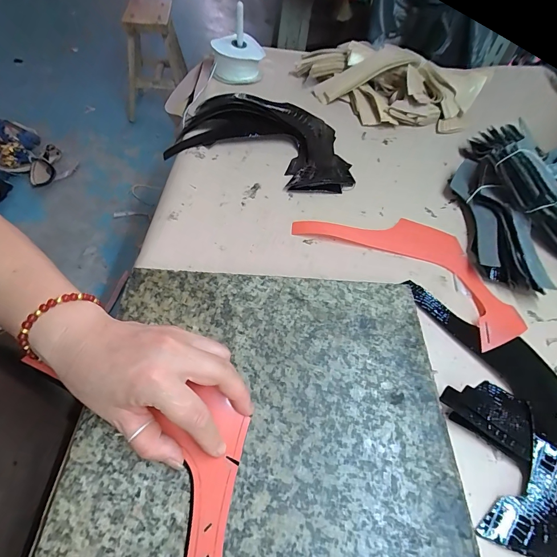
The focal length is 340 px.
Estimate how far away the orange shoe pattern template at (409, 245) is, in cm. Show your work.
Endpoints: (296, 221), (500, 346)
True size ≈ 29.9 cm
Size in pixels = √((500 − 296)² + (346 − 221)²) = 239 px
Depth = focal length × true size / size in pixels = 340 × 29.9 / 239 = 42.5 cm
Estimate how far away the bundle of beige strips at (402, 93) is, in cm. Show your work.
Endpoints: (292, 73), (479, 94)
True size ≈ 36.0 cm
Size in pixels = √((479 − 292)² + (94 − 73)²) = 188 px
Depth = focal length × true size / size in pixels = 340 × 36.0 / 188 = 65.1 cm
